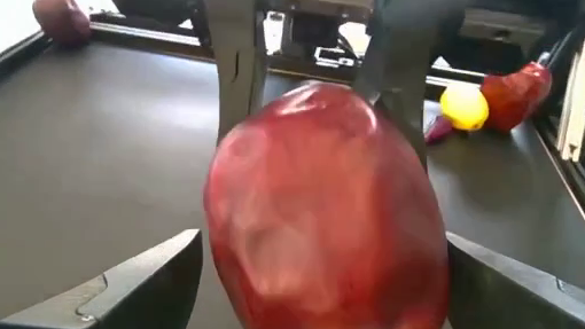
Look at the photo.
Query: Which of these two is further from the camera: pixel (575, 16), the apple near (324, 225)?
Result: pixel (575, 16)
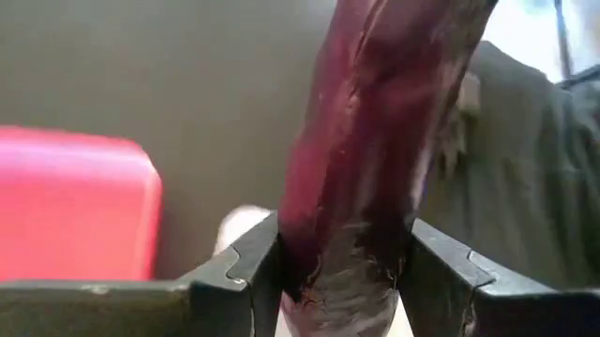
Query: Which of these two is further from the camera: the dark-purple root near (366, 159), pixel (157, 267)?
Result: pixel (157, 267)
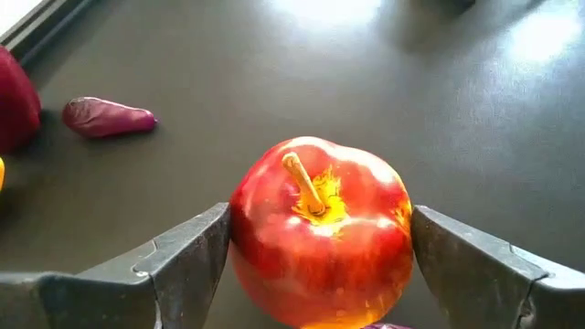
Query: Which of these two is further from the camera: the red apple near (320, 229), the purple root near (108, 117)?
Result: purple root
